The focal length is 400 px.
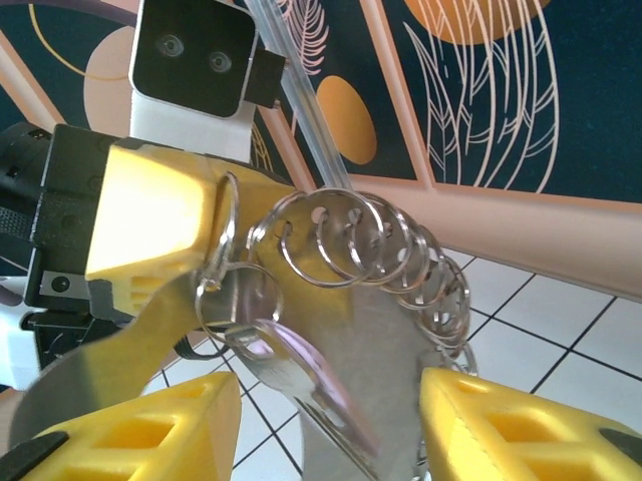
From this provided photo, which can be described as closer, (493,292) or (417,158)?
(493,292)

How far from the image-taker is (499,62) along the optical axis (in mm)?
450

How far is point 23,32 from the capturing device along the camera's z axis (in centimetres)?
57.4

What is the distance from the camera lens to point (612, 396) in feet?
1.224

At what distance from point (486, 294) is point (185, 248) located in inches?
21.34

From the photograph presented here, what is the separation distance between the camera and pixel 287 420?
1.663 ft

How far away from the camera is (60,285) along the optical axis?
0.146m

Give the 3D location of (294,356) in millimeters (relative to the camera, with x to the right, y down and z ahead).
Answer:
(-5, 23, 82)

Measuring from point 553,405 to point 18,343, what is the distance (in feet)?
0.859

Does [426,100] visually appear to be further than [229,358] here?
No

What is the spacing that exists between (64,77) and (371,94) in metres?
0.485

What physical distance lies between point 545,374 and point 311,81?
0.633m

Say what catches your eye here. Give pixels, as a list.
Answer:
- key (301, 373)

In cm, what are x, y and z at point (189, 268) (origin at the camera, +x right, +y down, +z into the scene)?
(-2.9, 0.5, 8.8)

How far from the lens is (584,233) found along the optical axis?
0.481 metres

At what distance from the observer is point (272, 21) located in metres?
0.729

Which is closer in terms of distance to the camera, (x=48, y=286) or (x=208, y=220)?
(x=208, y=220)

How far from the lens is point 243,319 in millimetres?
82
